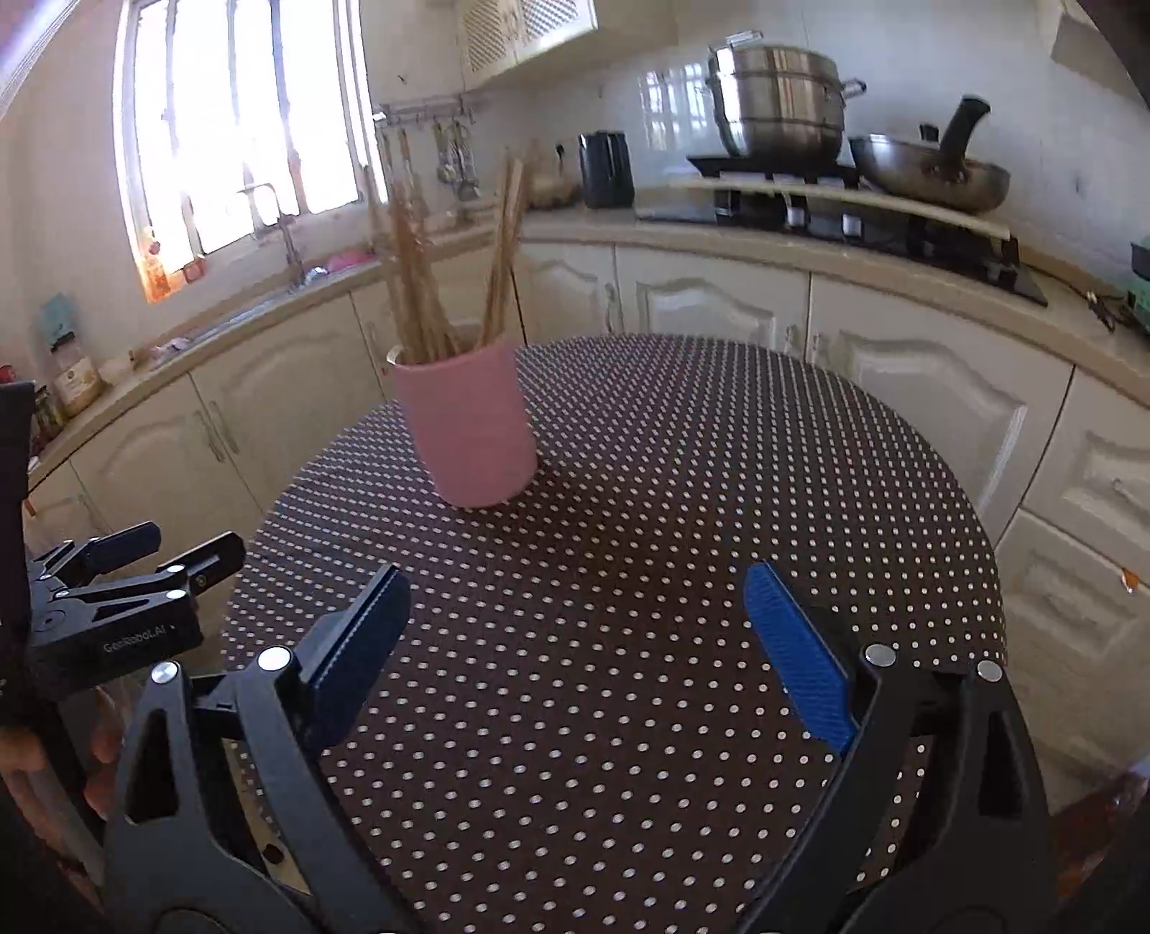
Comparing closeness to the camera, which of these claims is accurate: the dark jug is nearer or the pink cup is nearer? -> The pink cup is nearer
Sorting objects by depth in ascending order, with depth measured from the camera, which comes last, the pink cup or the dark jug? -> The dark jug
